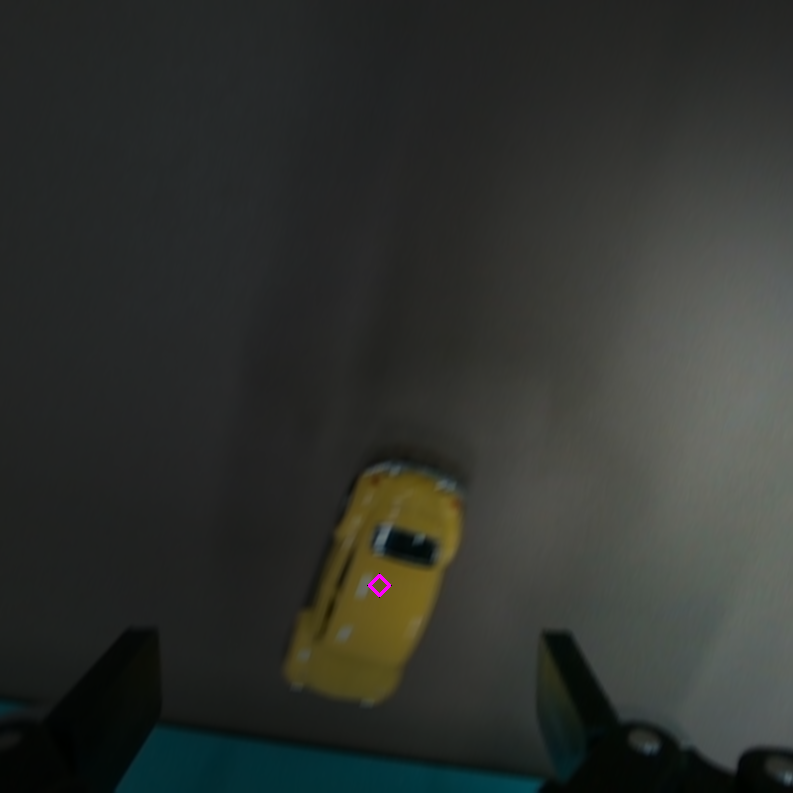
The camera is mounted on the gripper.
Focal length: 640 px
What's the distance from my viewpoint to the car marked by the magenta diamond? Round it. around 0.23 m
